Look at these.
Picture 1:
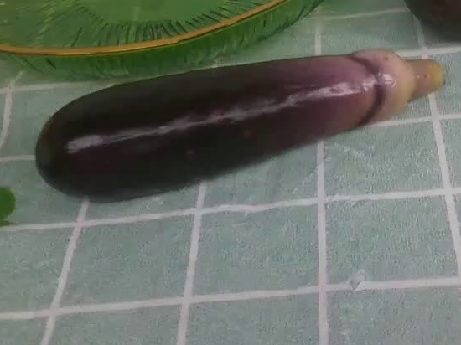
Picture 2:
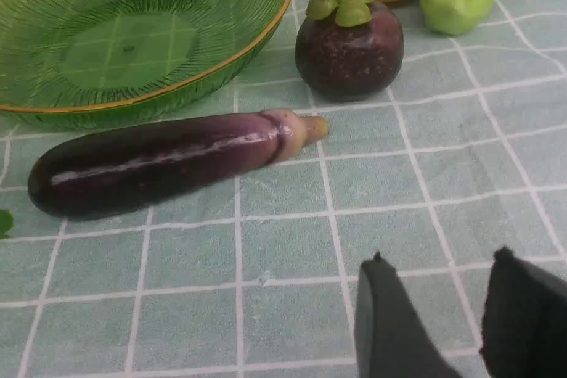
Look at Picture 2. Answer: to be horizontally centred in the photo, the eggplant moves right.
